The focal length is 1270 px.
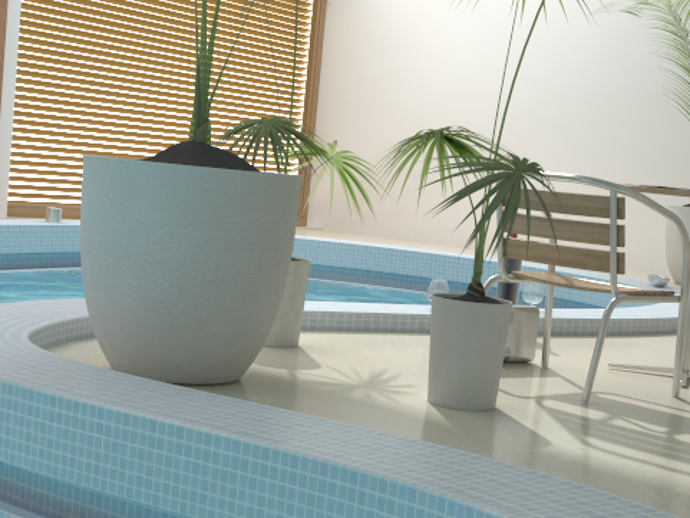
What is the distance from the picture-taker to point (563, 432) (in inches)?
140

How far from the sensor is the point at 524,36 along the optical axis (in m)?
12.5

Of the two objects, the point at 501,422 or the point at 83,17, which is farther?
the point at 83,17

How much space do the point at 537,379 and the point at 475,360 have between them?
2.73 ft

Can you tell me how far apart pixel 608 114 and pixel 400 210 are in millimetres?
2494

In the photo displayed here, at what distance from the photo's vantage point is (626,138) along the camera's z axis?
39.0ft

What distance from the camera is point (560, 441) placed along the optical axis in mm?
3438

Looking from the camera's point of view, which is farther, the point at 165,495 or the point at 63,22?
the point at 63,22

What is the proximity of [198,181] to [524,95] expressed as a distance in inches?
366

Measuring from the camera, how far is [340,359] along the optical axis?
4.56 metres

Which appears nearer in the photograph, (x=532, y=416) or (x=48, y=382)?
(x=48, y=382)

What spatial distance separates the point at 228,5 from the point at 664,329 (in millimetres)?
7683

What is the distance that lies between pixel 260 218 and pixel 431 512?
4.70 ft

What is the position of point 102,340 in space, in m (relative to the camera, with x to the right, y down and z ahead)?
(-0.72, 0.24, 3.79)

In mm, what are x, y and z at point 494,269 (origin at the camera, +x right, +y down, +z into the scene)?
(1174, 80, 9978)

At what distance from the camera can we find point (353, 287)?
10239mm

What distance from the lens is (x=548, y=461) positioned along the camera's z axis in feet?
10.4

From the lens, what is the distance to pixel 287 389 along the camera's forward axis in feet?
12.6

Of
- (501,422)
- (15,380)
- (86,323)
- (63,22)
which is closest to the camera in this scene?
(15,380)

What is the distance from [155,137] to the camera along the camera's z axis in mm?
12405

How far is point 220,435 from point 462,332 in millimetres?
1159

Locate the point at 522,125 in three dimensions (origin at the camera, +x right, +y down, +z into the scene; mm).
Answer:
(1751, -1309, 12514)

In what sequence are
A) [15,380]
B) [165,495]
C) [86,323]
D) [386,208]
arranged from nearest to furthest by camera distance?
[165,495] < [15,380] < [86,323] < [386,208]
